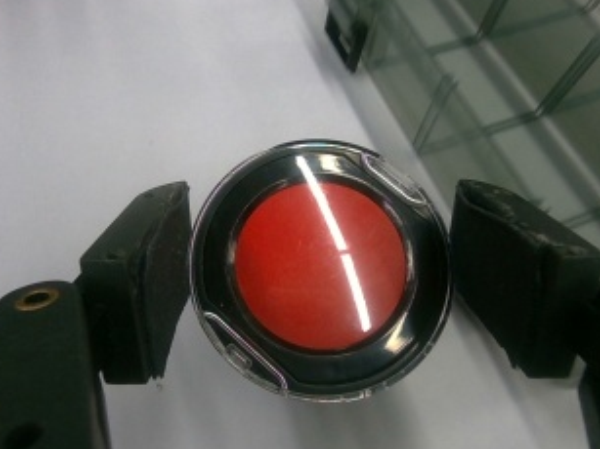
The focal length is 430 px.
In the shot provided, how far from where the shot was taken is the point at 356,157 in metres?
0.096

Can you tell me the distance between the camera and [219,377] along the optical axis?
0.432 ft

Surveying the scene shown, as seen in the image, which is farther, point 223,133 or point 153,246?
point 223,133

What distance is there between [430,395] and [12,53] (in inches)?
8.72

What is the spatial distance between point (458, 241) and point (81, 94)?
0.537 feet

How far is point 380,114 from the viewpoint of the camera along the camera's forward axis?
180 mm

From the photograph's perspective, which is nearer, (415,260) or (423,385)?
(415,260)

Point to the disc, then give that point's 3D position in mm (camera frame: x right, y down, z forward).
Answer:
(323, 264), at (5, 8, 91)

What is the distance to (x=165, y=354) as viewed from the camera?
0.080 metres

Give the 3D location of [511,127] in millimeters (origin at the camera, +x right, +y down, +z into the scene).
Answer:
(88, -41, 179)

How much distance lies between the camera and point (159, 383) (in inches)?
5.13

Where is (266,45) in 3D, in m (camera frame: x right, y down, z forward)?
(-0.015, -0.083, 0.195)

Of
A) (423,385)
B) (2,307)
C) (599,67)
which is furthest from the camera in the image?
(599,67)

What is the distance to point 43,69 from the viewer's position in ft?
0.602

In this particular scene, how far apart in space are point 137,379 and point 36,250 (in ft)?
0.327

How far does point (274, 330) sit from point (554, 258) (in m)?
0.052

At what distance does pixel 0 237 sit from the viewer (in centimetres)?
14.8

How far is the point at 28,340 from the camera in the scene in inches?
2.29
